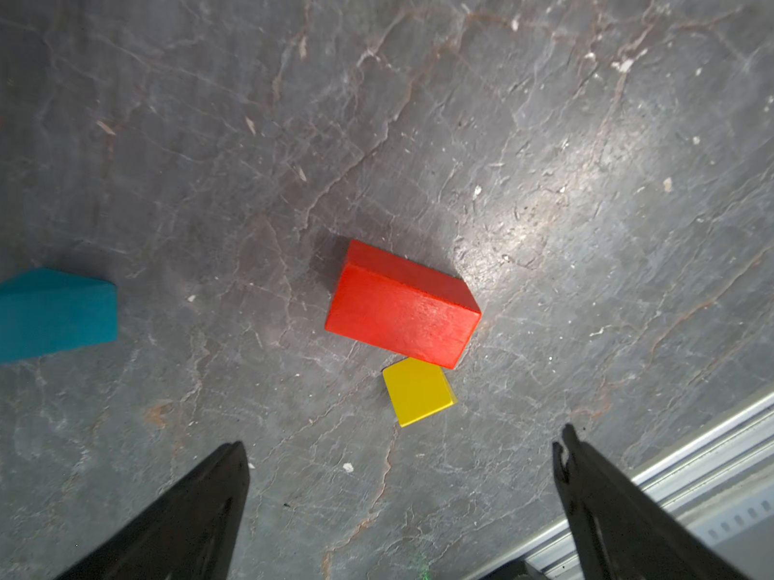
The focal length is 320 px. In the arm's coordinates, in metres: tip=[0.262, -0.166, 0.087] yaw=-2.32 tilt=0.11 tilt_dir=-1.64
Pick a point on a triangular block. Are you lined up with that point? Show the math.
Triangular block: pixel (40, 313)
Going straight down, the gripper lands at: (385, 326)
Gap right in the image: about -0.140 m
Gap up in the image: about 0.023 m
Image right, in the arm's axes = (cos(yaw), sin(yaw)) = (cos(-2.32), sin(-2.32)) = (-0.681, -0.732)
Image up, in the arm's axes = (-sin(yaw), cos(yaw)) = (0.732, -0.681)
Move = gap right * image right + gap up * image up = -0.140 * (-0.681, -0.732) + 0.023 * (0.732, -0.681) = (0.112, 0.087) m
New position = tip + move = (0.262, -0.166) + (0.112, 0.087) = (0.374, -0.079) m
Distance to move = sqrt(0.112^2 + 0.087^2) = 0.142 m
Lined up (within 0.02 m)? 0.142 >= 0.02, so no
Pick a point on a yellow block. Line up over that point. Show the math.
Yellow block: pixel (419, 390)
Going straight down, the gripper lands at: (385, 326)
Gap right in the image: about 0.017 m
Gap up in the image: about -0.032 m
Image right, in the arm's axes = (cos(yaw), sin(yaw)) = (cos(-2.32), sin(-2.32)) = (-0.681, -0.732)
Image up, in the arm's axes = (-sin(yaw), cos(yaw)) = (0.732, -0.681)
Move = gap right * image right + gap up * image up = 0.017 * (-0.681, -0.732) + (-0.032) * (0.732, -0.681) = (-0.035, 0.009) m
New position = tip + move = (0.262, -0.166) + (-0.035, 0.009) = (0.227, -0.157) m
Distance to move = sqrt((-0.035)^2 + 0.009^2) = 0.036 m
Lined up to begin with (within 0.02 m)? 0.036 >= 0.02, so no
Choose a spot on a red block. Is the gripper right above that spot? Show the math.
Red block: pixel (402, 306)
Going straight down, the gripper lands at: (385, 326)
Gap right in the image: about 0.007 m
Gap up in the image: about 0.024 m
Image right, in the arm's axes = (cos(yaw), sin(yaw)) = (cos(-2.32), sin(-2.32)) = (-0.681, -0.732)
Image up, in the arm's axes = (-sin(yaw), cos(yaw)) = (0.732, -0.681)
Move = gap right * image right + gap up * image up = 0.007 * (-0.681, -0.732) + 0.024 * (0.732, -0.681) = (0.013, -0.021) m
New position = tip + move = (0.262, -0.166) + (0.013, -0.021) = (0.275, -0.187) m
Distance to move = sqrt(0.013^2 + (-0.021)^2) = 0.025 m
Lined up (within 0.02 m)? 0.025 >= 0.02, so no
